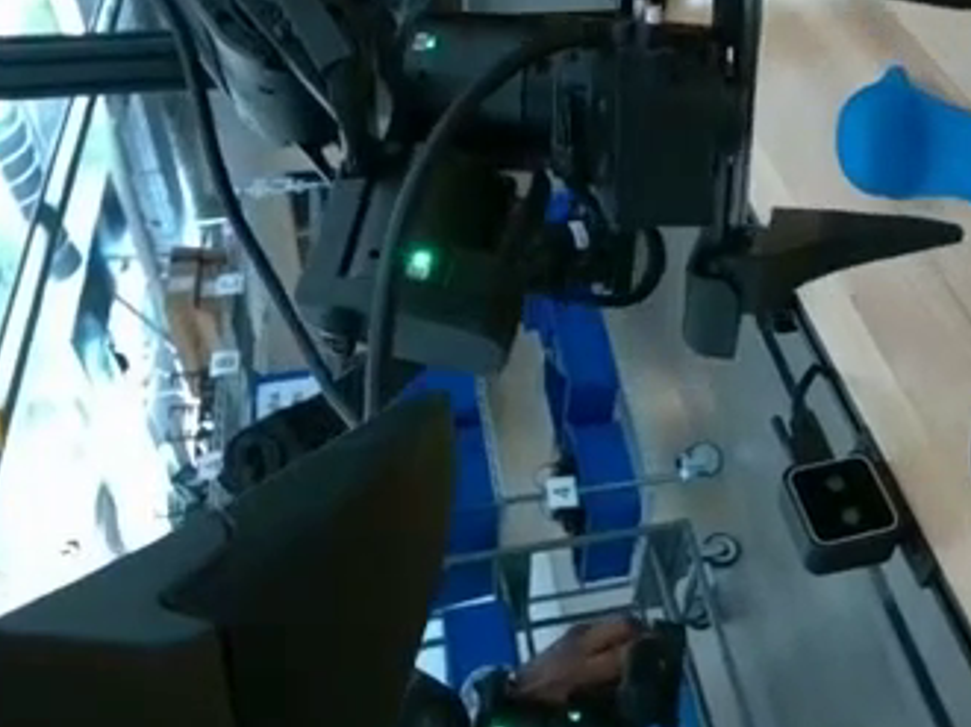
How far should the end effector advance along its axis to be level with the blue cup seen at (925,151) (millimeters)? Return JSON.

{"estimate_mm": 294}

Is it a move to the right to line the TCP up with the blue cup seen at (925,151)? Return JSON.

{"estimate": true}

